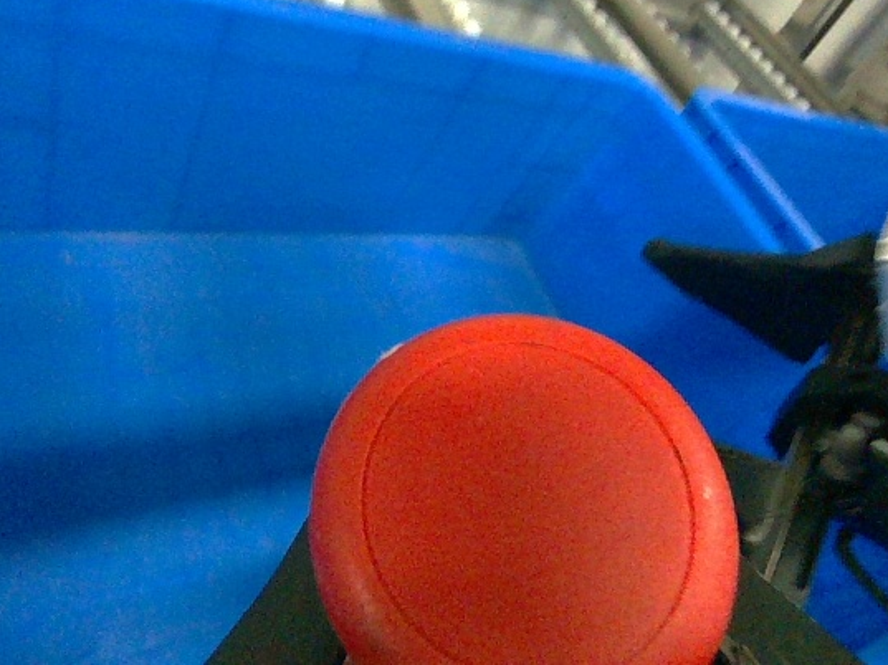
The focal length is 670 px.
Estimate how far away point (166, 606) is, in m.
0.28
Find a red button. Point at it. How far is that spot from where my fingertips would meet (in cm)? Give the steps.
Where the fingertips would meet: pixel (477, 433), depth ≈ 10.0 cm
Red button: pixel (525, 500), depth ≈ 6.3 cm
Forward = object depth - fingertip depth = 6.3 - 10.0 = -3.7 cm
Right of the fingertips ≈ 0.1 cm
Down from the fingertips ≈ -0.2 cm
Total distance = √(forward² + right² + down²) = √((-3.7)² + 0.1² + (-0.2)²) = 3.7 cm
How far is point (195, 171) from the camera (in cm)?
34.4
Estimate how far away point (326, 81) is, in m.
0.32
